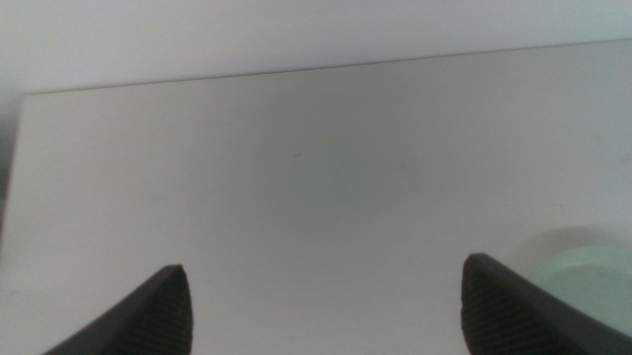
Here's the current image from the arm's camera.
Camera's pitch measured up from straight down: 30 degrees
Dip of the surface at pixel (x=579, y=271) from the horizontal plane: 10 degrees
